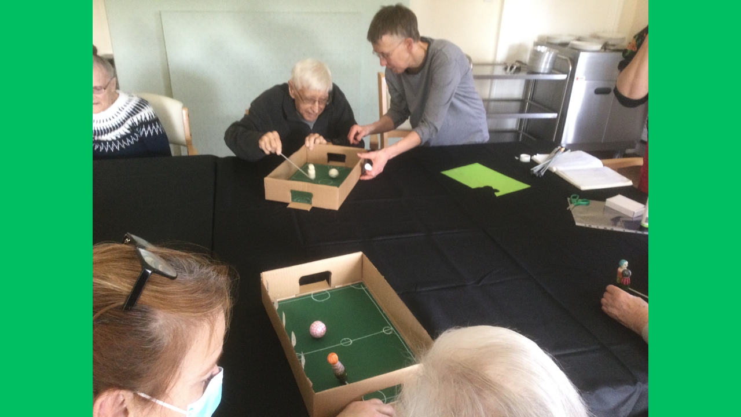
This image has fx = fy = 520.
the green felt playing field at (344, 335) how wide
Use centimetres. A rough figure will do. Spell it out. Twenty-nine centimetres.
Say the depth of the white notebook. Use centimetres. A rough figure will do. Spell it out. One hundred seventy-two centimetres.
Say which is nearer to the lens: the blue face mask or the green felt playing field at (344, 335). The blue face mask.
